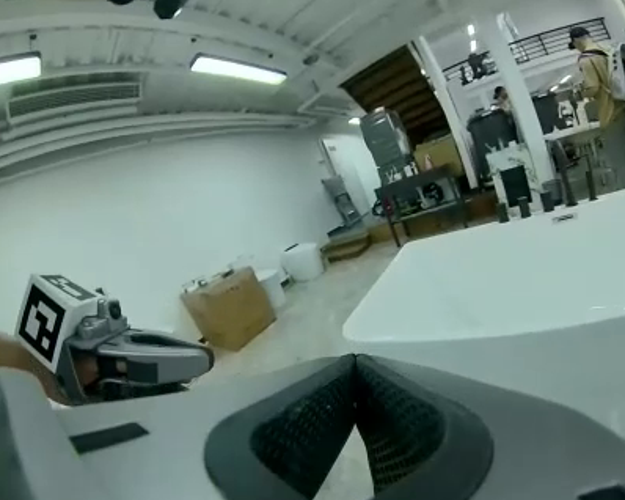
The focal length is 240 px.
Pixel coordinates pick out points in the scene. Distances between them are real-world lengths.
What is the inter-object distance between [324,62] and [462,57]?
5977mm

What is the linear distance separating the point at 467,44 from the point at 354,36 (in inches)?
217.78

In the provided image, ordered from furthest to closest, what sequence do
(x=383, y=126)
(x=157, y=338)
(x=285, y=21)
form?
(x=383, y=126) → (x=285, y=21) → (x=157, y=338)

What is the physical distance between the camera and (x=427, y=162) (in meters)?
2.659

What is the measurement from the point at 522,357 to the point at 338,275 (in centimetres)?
270.3

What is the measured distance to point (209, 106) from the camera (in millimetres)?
2961

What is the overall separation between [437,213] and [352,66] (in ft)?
7.875

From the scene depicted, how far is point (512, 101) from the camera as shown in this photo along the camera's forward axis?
1.761 metres

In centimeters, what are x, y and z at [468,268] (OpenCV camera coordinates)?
(64.2, 8.3, 84.3)

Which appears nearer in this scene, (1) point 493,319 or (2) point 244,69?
(1) point 493,319

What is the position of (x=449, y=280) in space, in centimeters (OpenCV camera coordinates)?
(58.6, 14.0, 90.4)

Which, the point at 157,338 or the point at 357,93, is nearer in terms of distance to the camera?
the point at 157,338

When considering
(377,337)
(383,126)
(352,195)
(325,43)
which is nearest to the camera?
(377,337)

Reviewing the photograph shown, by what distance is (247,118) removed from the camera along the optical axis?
3.092 m

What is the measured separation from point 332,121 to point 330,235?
9.316 feet

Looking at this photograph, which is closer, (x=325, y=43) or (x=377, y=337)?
(x=377, y=337)

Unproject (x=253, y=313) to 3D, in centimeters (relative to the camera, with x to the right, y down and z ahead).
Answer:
(-60.2, 63.9, 238.8)

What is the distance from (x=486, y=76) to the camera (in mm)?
4873

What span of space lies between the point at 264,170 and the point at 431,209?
8.562ft

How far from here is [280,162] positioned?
396.6 centimetres

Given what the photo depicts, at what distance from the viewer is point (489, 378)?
396 mm

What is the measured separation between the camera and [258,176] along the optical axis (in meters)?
3.627

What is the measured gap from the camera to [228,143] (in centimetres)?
333.0
